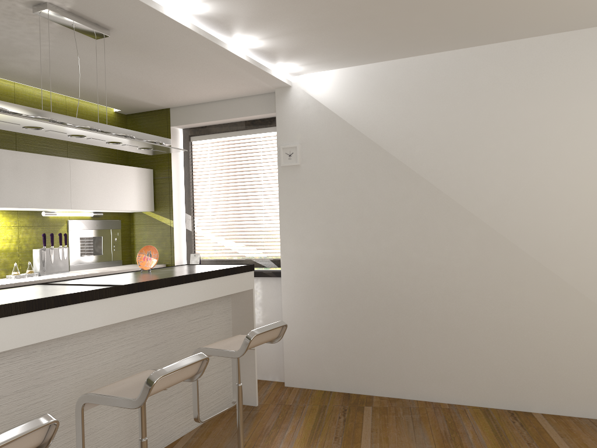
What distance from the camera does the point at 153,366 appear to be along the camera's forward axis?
3.33 m

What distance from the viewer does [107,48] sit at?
350 cm

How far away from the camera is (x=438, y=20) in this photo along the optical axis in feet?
11.2

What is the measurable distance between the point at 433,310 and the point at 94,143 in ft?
9.07

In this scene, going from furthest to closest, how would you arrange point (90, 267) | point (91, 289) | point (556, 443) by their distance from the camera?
1. point (90, 267)
2. point (556, 443)
3. point (91, 289)

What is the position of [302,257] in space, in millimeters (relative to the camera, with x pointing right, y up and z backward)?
(33, -295, -4545)

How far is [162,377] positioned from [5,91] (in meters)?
3.26

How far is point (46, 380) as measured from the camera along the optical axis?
2.59 m

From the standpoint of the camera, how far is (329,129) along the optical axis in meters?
4.44

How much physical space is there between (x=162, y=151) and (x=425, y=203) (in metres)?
2.05

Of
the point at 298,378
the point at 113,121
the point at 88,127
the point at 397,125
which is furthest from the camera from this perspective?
the point at 113,121

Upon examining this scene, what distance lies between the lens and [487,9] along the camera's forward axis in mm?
3257

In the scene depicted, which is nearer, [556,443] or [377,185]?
[556,443]

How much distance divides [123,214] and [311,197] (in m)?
2.12

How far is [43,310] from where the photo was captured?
235 cm

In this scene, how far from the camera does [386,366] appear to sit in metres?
4.24

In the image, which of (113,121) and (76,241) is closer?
(76,241)

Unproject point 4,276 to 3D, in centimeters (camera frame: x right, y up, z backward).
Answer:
(-235, -42, -414)

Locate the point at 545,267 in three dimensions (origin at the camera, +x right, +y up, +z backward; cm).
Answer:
(180, -32, -376)

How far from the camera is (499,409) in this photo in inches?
153

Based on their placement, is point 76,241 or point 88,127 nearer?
point 88,127

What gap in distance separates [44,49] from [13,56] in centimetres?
29

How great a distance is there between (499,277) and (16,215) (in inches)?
153
